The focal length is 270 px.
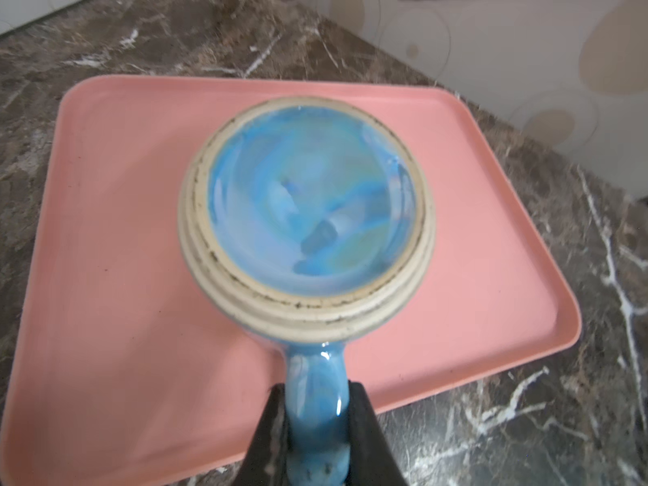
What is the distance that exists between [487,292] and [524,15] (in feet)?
1.063

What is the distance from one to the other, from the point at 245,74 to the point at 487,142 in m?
0.279

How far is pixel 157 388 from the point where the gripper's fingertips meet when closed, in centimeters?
11.0

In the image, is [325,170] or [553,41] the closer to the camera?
[325,170]

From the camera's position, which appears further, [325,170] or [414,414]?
[414,414]

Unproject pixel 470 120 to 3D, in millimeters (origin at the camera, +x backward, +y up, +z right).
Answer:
(-308, 129, 162)

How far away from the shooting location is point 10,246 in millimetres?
164

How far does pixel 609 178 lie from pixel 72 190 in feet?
2.099

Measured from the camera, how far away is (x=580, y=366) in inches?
8.93

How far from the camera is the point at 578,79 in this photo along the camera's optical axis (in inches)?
13.77

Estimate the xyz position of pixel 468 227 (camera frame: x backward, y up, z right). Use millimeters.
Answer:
(-256, 14, 133)

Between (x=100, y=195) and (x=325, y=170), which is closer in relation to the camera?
(x=325, y=170)

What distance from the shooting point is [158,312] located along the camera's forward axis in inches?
6.52

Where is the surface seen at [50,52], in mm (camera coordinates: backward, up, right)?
(-230, 156, -240)

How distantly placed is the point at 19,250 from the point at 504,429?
33.7 centimetres

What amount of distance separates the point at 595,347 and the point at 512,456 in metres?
0.129

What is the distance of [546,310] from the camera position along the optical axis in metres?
0.238

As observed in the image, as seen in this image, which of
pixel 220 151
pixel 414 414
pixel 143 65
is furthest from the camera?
pixel 143 65

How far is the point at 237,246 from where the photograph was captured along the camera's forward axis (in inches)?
3.05

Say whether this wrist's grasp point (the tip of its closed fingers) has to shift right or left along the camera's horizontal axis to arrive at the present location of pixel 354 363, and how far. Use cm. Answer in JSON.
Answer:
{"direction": "right", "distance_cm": 2.4}

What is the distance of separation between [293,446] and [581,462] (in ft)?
0.811

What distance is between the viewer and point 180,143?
0.218 meters

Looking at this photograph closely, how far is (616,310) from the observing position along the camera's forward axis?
0.856 ft

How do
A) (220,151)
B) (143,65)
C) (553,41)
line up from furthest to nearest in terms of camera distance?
1. (553,41)
2. (143,65)
3. (220,151)

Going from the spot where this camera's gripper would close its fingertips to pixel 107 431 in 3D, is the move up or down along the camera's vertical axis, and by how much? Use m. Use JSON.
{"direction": "down", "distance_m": 0.041}

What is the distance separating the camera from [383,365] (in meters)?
0.186

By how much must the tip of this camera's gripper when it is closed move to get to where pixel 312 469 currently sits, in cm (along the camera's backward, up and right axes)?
(3.3, 0.3, 0.1)
